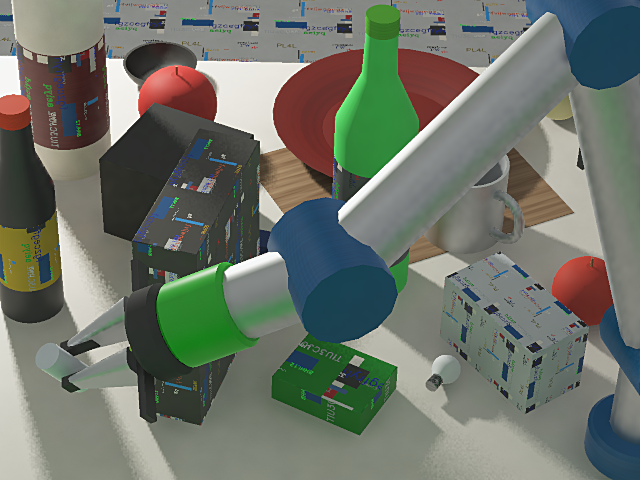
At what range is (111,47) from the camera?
3471 millimetres

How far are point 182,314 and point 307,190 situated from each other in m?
0.641

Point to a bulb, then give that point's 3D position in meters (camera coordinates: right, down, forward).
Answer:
(443, 372), at (0.111, 0.119, 1.639)

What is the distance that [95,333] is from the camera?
129.2cm

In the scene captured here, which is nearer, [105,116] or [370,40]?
[370,40]

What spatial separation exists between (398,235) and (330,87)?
790 mm

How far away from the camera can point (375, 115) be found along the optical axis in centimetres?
161.0

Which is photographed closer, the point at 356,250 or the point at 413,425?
the point at 356,250

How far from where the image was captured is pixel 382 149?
5.316 feet

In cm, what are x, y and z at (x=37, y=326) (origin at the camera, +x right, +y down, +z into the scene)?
(-26.4, 8.1, 170.2)

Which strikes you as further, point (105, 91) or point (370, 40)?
point (105, 91)

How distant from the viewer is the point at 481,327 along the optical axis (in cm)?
163.6

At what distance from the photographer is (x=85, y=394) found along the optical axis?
64.38 inches

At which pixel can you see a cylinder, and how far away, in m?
[58,362], 1.284 m

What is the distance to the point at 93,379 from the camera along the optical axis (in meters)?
1.278

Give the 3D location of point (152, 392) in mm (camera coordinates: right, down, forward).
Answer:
(-116, 106, 1261)

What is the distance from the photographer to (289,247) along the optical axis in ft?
3.994

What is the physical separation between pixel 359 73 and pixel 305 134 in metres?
0.127

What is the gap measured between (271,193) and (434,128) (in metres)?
0.642
